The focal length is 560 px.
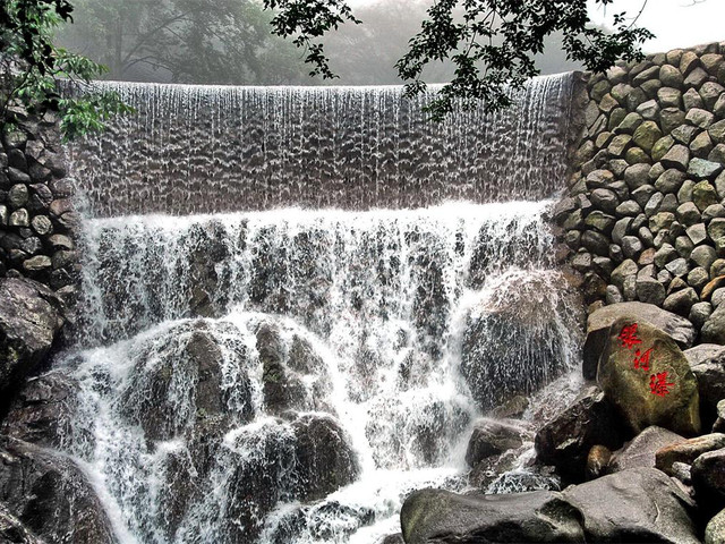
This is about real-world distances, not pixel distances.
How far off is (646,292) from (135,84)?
425 inches

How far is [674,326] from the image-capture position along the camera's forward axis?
8008mm

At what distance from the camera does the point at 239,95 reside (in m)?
12.3

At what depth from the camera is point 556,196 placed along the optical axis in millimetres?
11352

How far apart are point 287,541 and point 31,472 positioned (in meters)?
3.34

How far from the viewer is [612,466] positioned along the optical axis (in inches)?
259

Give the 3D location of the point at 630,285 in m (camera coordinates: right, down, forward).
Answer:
(4.41, 0.21, 9.24)

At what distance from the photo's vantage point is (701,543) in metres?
4.90

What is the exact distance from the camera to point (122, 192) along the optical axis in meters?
11.5

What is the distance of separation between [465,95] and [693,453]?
432 cm

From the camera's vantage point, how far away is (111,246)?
1048cm

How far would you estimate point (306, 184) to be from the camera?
12.2m

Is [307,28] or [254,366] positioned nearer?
[307,28]

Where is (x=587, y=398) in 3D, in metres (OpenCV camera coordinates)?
(2.89, 1.62, 7.22)

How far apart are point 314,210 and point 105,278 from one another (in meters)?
4.33

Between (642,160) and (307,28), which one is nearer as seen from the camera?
(307,28)

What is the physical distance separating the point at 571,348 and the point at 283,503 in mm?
5203

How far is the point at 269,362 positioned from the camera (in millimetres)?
9219

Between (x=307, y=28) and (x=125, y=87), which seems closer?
(x=307, y=28)

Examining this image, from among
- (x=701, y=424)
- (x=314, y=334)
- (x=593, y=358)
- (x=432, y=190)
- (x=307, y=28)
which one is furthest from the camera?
(x=432, y=190)

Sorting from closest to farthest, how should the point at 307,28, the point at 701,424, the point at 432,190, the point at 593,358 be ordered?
1. the point at 307,28
2. the point at 701,424
3. the point at 593,358
4. the point at 432,190

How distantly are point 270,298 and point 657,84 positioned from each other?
798cm

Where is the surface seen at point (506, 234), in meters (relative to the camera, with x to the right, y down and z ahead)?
(2.78, -0.73, 10.81)
